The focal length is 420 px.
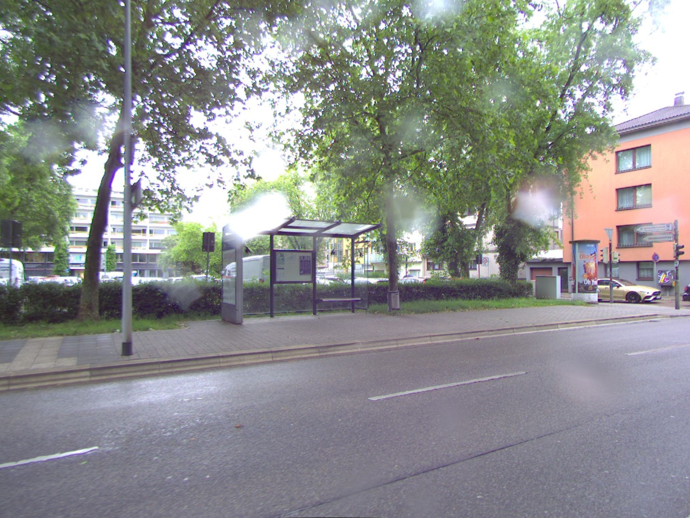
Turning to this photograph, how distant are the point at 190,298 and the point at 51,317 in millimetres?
3740

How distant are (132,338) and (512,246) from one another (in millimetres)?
18748

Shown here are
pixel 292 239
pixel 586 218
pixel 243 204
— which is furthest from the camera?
pixel 292 239

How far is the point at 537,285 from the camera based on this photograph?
2238 cm

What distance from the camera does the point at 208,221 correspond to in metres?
73.7

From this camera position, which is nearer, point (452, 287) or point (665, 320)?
point (665, 320)

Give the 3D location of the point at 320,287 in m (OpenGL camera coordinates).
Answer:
(-0.96, -1.06, -16.23)

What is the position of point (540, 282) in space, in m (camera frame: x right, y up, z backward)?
(10.07, -1.18, -22.22)

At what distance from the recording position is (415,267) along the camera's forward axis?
52969 millimetres

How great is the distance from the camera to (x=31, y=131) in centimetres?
876

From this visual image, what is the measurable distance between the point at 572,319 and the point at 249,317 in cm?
985

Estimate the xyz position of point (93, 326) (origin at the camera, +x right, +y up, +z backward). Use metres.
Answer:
(-5.85, -1.50, -9.71)

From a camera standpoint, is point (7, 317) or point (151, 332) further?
point (7, 317)

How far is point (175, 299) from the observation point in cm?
1327

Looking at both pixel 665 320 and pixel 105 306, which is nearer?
pixel 105 306

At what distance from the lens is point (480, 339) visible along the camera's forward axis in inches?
389

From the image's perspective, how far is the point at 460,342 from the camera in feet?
31.7

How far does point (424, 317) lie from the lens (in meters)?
12.5

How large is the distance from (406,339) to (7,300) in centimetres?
1059

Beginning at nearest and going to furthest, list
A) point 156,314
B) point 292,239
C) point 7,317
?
1. point 7,317
2. point 156,314
3. point 292,239

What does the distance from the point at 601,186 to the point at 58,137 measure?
1437 inches

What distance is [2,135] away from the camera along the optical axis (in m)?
20.2

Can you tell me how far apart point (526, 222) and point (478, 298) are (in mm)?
5923
